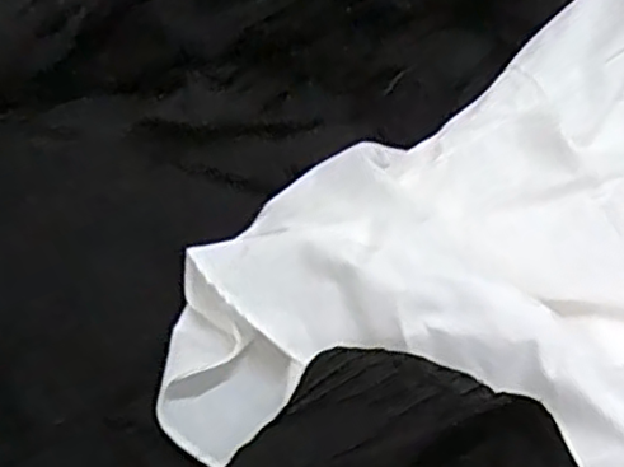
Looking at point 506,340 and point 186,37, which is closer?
point 506,340

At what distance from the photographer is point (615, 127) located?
0.488 m

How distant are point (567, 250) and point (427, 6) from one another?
0.357m

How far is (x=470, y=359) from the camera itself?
394 mm

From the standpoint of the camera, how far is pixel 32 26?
703mm

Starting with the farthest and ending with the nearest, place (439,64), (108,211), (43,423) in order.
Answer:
(439,64)
(108,211)
(43,423)

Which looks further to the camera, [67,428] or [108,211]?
[108,211]

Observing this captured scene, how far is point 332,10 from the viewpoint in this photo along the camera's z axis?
29.10 inches

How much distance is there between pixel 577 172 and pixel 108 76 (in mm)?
364

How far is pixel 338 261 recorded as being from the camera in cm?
40.8

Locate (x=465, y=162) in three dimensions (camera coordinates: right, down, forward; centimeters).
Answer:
(8.7, -4.0, 46.2)

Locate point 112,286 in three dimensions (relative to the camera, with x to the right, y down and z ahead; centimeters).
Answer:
(-11.0, 3.1, 47.9)

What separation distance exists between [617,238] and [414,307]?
0.136m

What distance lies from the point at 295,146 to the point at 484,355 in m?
0.249

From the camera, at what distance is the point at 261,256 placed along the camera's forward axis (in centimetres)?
42.1

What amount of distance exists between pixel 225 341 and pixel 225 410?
3.6 centimetres

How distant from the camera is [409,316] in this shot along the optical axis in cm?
40.0

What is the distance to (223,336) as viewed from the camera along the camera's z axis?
1.441 ft

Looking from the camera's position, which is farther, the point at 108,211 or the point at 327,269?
the point at 108,211

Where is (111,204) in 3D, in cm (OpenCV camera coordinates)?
(-11.7, -1.6, 50.8)

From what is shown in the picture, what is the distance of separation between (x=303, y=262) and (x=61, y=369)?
144 mm

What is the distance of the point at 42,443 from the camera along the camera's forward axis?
0.422 metres

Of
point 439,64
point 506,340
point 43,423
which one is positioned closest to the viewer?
point 506,340
